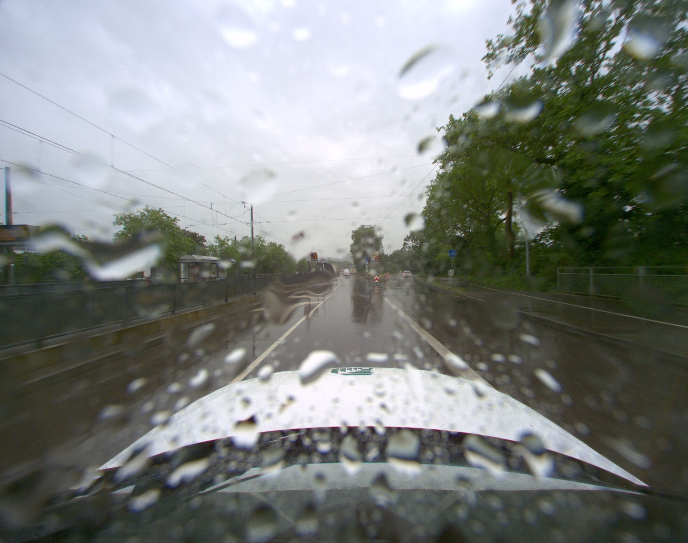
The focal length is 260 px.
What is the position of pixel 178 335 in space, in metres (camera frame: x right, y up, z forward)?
(-4.07, -1.53, 6.14)

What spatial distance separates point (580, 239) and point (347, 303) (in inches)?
822

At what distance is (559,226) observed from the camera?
528 inches

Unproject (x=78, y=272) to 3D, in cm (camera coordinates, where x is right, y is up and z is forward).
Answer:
(-3035, -27, 2893)

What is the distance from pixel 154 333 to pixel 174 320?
899mm

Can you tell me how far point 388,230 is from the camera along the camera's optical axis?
28948mm

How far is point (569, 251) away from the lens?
1274 cm

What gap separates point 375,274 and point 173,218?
3455 centimetres

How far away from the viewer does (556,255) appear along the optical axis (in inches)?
667

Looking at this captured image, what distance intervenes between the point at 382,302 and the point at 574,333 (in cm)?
2313

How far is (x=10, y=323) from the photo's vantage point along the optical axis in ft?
11.7

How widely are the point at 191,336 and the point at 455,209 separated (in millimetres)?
23090

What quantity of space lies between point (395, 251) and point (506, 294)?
16.5 metres

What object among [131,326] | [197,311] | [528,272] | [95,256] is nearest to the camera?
[131,326]

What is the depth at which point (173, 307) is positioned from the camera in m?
6.84

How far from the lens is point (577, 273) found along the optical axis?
13145 mm

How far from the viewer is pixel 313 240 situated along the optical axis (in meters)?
28.6

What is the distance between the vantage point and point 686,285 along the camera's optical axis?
8.46 meters

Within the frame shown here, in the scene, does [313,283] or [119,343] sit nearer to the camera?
[119,343]

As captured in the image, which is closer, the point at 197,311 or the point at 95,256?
the point at 197,311

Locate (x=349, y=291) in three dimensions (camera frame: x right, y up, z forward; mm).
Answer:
(38, -2391, 29378)

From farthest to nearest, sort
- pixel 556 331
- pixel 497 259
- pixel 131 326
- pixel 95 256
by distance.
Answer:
pixel 95 256, pixel 497 259, pixel 556 331, pixel 131 326

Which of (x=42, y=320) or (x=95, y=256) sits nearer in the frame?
(x=42, y=320)
